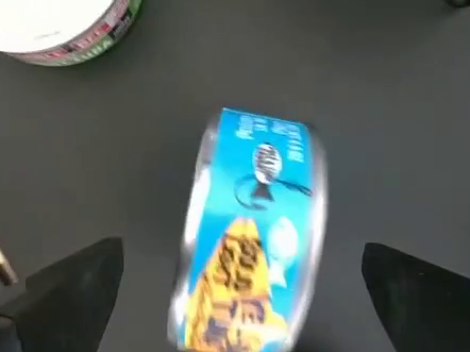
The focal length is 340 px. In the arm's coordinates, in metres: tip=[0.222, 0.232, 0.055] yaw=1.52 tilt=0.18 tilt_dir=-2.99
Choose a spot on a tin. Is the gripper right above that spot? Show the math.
Tin: at (256, 212)
Where the gripper would land: (247, 251)
Offset right in the image ≈ 0.000 m
Offset up in the image ≈ 0.018 m
Image right, in the arm's axes = (cos(yaw), sin(yaw)) = (cos(1.52), sin(1.52)) = (0.051, 0.999)
Image up, in the arm's axes = (-sin(yaw), cos(yaw)) = (-0.999, 0.051)
Move = offset right · image right + offset up · image up = 0.000 · (0.051, 0.999) + 0.018 · (-0.999, 0.051) = (-0.018, 0.001) m
Goal = tip + move = (0.222, 0.232) + (-0.018, 0.001) = (0.204, 0.233) m
Distance to move = √((-0.018)² + 0.001²) = 0.018 m
Lined up (within 0.02 m)? 0.018 < 0.02, so yes
